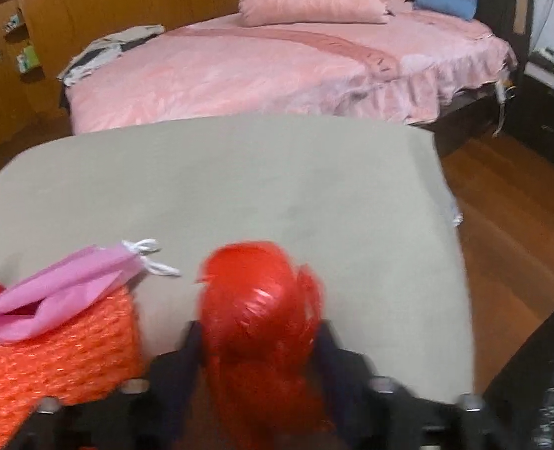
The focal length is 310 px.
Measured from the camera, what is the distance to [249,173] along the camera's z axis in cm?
22.2

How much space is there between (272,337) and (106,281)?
0.256 ft

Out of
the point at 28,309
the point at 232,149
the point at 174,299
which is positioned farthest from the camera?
the point at 232,149

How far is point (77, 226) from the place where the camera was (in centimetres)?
20.3

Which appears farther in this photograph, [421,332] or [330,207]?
[330,207]

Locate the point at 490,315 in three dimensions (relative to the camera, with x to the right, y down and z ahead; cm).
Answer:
(54.7, 21.3, 60.8)

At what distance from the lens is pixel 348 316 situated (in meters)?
0.135

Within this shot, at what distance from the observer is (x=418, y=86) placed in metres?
0.729

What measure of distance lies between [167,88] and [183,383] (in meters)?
0.615

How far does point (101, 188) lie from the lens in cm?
23.7

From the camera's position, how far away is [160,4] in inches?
88.93

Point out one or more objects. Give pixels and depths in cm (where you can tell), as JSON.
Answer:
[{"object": "pink bag", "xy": [59, 298], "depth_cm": 9.8}, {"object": "grey bench", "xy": [232, 179], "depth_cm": 21.8}, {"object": "orange net", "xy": [24, 383]}, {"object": "crumpled red wrapper", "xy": [258, 333], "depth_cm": 9.7}]

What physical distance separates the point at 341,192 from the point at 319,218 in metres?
0.029

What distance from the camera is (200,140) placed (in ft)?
0.882

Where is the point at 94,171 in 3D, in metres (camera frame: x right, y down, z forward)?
(-0.179, -0.056, 0.260)

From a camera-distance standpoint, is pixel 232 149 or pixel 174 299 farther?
pixel 232 149

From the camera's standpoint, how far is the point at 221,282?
0.108 meters

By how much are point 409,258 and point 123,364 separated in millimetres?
148
